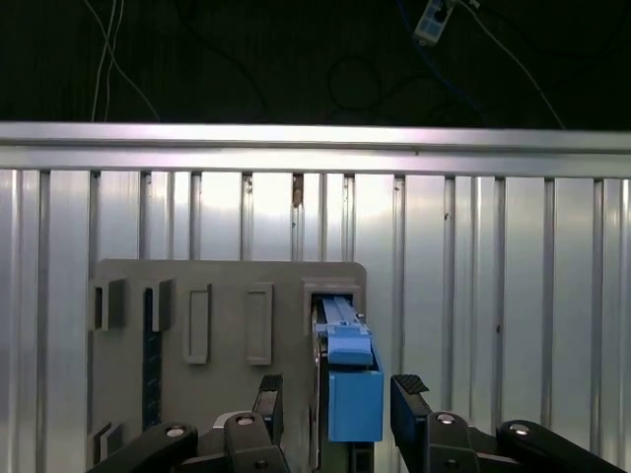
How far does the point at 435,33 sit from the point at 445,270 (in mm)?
1065

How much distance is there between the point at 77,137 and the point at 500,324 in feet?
1.196

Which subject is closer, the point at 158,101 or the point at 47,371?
the point at 47,371

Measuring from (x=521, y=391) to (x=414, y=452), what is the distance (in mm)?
237

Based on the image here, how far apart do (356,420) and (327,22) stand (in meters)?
1.206

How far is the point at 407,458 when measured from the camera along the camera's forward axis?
12.3cm

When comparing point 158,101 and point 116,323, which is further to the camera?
point 158,101

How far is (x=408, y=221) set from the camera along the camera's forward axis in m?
0.307

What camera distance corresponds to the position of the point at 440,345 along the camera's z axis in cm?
30.6

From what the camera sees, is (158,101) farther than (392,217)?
Yes

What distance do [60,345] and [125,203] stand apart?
122 millimetres

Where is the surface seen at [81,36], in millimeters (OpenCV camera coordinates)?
(-679, -598, 1133)

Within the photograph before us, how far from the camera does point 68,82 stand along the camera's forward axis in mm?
1134

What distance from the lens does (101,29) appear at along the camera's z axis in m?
1.133

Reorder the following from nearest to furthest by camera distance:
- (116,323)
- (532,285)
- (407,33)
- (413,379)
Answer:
1. (413,379)
2. (116,323)
3. (532,285)
4. (407,33)

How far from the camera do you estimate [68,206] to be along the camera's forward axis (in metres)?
0.305

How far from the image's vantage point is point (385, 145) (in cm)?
30.6

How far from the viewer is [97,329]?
0.297 m

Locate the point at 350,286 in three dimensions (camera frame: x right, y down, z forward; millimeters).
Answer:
(26, 31, 270)

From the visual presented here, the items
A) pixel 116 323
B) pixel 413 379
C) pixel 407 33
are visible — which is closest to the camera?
pixel 413 379

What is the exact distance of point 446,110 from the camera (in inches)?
44.82

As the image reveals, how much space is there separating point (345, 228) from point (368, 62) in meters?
0.975

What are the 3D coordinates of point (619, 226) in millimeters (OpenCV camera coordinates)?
(244, -12, 308)
